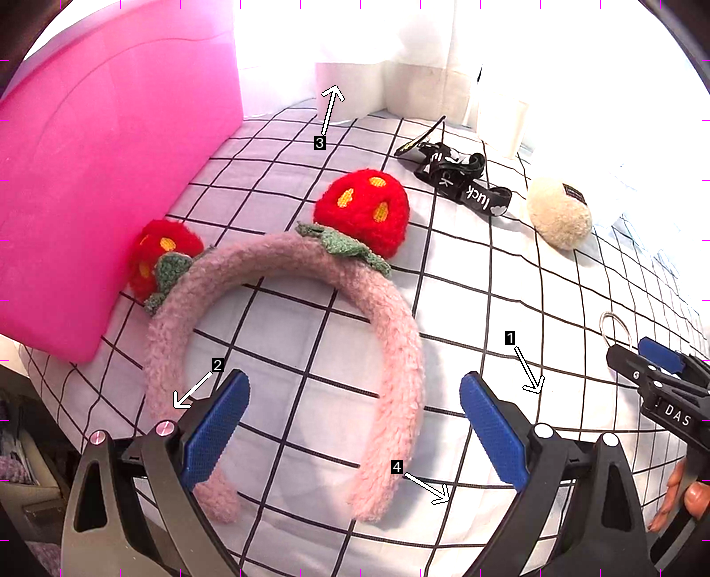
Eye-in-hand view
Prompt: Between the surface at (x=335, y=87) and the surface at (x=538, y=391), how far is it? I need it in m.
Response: approximately 0.308 m

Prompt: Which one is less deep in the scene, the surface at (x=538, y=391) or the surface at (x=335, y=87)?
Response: the surface at (x=538, y=391)

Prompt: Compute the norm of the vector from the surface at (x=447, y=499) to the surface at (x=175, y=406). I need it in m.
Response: approximately 0.152 m

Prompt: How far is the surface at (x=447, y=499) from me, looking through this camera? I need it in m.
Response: approximately 0.109 m

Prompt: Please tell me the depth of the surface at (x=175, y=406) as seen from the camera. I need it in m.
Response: approximately 0.113 m

